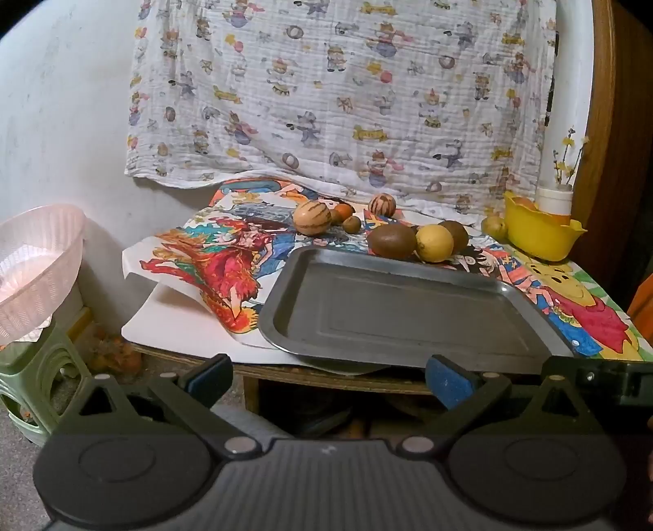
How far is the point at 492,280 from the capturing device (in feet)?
1.219

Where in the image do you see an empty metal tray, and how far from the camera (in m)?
[400, 315], 0.288 m

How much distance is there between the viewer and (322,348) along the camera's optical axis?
0.205 metres

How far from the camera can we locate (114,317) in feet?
2.779

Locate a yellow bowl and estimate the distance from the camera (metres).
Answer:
[539, 235], 0.493 metres

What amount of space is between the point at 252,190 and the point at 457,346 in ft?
1.522

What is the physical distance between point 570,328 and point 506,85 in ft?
1.771

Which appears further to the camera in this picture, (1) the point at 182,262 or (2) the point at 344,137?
(2) the point at 344,137

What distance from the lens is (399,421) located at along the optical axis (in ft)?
1.688

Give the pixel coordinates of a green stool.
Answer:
(37, 376)

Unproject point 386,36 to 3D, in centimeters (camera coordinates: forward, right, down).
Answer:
(44.8, 11.4, -49.6)

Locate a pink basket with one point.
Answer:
(37, 266)

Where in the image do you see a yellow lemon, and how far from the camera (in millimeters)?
[435, 243], 396 millimeters

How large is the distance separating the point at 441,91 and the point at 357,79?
6.97 inches

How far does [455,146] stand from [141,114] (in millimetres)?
722

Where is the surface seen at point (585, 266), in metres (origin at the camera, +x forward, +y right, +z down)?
(0.547, 0.631, -0.042)

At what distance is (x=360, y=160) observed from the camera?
580 mm

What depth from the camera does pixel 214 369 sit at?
0.104m

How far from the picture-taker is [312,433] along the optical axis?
43.2 centimetres

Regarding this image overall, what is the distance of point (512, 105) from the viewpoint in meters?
0.499
